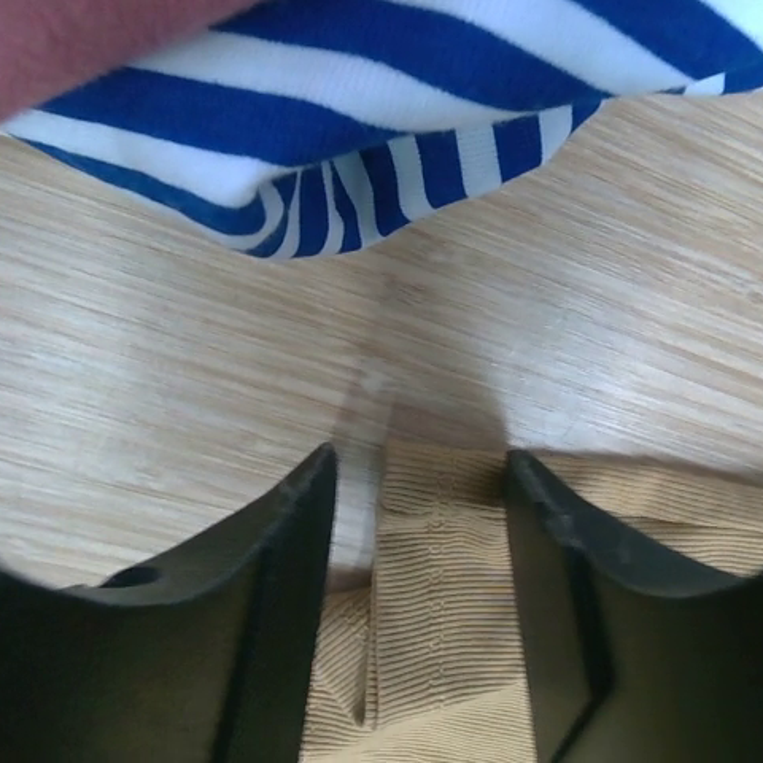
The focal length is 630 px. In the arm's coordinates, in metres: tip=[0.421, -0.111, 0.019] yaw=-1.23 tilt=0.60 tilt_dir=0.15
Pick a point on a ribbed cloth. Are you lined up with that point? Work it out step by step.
Ribbed cloth: at (417, 666)
Going straight down, the gripper lands at: (423, 456)
Gap right in the picture ≈ -0.002 m
Gap up in the picture ≈ -0.054 m
Picture right, in the arm's axes = (cos(yaw), sin(yaw)) = (cos(-1.23), sin(-1.23)) = (0.334, -0.942)
Picture up, in the arm's axes = (-sin(yaw), cos(yaw)) = (0.942, 0.334)
Move = gap right × picture right + gap up × picture up = -0.002 × (0.334, -0.942) + (-0.054) × (0.942, 0.334) = (-0.052, -0.016) m
New position = tip + move = (0.421, -0.111) + (-0.052, -0.016) = (0.369, -0.127) m
Length of the move = √((-0.052)² + (-0.016)²) = 0.054 m
Lined up (within 0.02 m)? 0.054 ≥ 0.02, so no
